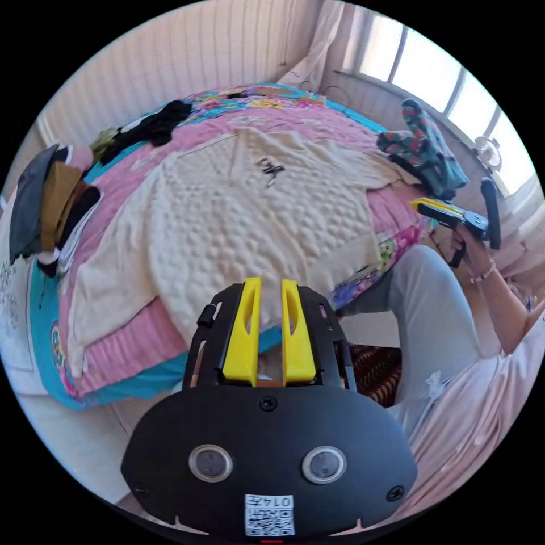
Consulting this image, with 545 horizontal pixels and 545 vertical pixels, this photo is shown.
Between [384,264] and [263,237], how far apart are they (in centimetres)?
35.6

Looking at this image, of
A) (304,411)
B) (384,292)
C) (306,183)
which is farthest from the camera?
(384,292)

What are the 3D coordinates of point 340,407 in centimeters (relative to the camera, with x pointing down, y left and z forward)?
(4.6, -2.3, 4.3)

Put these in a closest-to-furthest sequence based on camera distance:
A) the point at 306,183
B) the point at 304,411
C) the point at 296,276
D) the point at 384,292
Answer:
the point at 304,411 < the point at 296,276 < the point at 306,183 < the point at 384,292

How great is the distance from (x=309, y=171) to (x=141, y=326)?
1.888ft

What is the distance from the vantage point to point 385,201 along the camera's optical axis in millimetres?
402

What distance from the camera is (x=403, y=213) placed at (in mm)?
405

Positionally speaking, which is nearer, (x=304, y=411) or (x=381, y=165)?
(x=304, y=411)

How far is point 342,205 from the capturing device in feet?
1.176

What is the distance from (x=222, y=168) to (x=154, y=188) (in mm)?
225

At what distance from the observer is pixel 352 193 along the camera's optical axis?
37.2 cm

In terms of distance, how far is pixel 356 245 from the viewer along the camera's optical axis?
342 mm

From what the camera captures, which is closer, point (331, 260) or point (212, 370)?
point (212, 370)

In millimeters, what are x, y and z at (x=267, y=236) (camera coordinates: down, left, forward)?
(-86, 16, 319)

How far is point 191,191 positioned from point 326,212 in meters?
0.355

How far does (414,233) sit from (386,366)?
0.460m

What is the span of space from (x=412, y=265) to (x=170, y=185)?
0.766 m

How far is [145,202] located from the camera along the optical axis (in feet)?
1.114

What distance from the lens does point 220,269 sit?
0.292 meters

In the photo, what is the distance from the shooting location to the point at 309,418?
0.135 ft

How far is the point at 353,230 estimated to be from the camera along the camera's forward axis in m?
0.343

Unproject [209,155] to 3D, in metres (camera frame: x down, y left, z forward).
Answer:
(-0.421, 0.225, 0.423)
